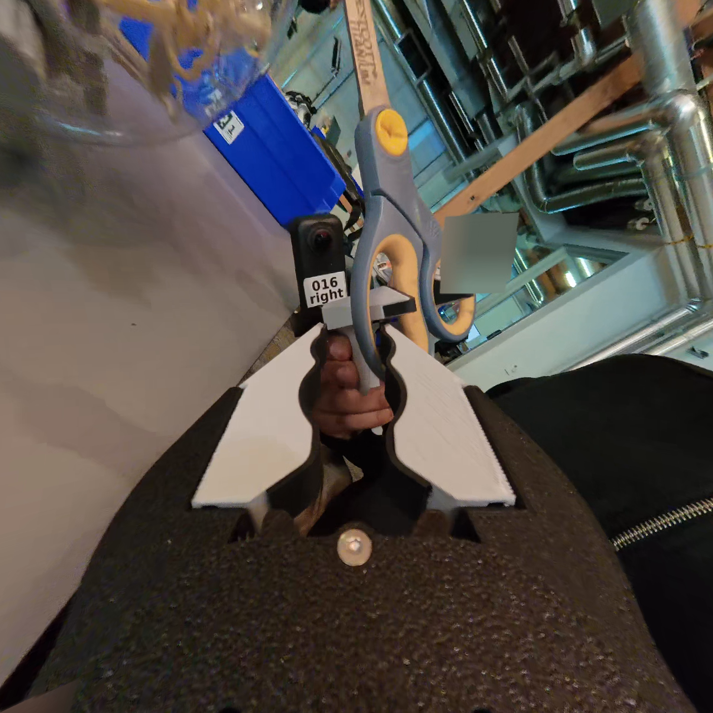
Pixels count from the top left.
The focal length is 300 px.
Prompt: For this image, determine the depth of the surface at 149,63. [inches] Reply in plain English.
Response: Along the camera's viewing axis, the surface at 149,63 is 3.5 in out.

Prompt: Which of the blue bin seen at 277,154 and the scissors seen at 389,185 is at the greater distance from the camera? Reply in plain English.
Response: Checking the blue bin seen at 277,154 against the scissors seen at 389,185, the farther from the camera turns out to be the blue bin.

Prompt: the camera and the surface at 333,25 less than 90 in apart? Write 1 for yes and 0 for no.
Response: 0

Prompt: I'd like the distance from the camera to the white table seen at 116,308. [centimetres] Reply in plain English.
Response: The distance between the lens and the white table seen at 116,308 is 13.1 cm.

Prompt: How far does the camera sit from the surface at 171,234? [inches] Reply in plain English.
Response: The range from the camera to the surface at 171,234 is 7.7 in.

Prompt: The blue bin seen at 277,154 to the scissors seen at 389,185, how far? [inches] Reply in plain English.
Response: The scissors seen at 389,185 lies at a distance from the blue bin seen at 277,154 of about 13.4 in.

